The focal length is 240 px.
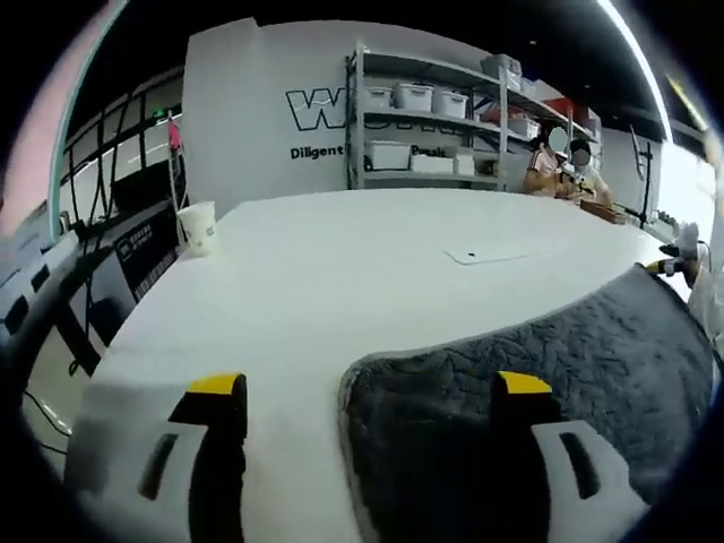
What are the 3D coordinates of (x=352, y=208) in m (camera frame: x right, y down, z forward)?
(-0.036, -0.154, 0.572)

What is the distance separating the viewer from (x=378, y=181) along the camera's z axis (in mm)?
2372

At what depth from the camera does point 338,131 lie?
84.32 inches

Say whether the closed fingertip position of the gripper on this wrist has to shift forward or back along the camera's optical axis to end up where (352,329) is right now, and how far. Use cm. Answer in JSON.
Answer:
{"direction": "forward", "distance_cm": 7.1}

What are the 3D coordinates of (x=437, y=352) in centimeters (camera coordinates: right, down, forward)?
(5.2, 6.0, 16.7)

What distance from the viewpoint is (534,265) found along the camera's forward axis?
0.971ft

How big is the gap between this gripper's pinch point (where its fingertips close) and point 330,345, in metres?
0.061

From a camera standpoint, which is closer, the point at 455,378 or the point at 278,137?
the point at 455,378

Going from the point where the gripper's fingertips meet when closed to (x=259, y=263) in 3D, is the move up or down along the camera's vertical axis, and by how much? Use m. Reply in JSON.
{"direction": "up", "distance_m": 0.062}

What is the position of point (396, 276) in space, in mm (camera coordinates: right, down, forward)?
(34, 6, 274)

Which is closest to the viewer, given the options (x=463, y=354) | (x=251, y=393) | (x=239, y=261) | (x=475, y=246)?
(x=251, y=393)

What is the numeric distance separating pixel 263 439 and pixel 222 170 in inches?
101.12

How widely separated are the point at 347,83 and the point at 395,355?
103.19 inches

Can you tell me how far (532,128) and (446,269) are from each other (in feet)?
10.211

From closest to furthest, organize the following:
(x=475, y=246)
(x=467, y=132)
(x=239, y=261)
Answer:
(x=239, y=261) → (x=475, y=246) → (x=467, y=132)

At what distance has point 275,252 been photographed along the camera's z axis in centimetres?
34.1

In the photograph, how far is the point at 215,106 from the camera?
1.578m

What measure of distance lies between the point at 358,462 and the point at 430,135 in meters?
2.915

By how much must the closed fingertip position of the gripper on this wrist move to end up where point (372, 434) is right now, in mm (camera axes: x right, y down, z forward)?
(6, 38, -17)

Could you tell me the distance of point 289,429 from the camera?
113 mm

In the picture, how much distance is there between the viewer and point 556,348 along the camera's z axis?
0.150 meters

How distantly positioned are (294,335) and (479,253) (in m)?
0.278

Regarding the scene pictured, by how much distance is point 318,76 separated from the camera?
5.884 ft

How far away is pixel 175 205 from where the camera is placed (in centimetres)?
170.0

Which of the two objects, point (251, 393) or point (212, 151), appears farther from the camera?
point (212, 151)

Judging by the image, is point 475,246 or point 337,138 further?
point 337,138

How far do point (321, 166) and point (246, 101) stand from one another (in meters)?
1.112
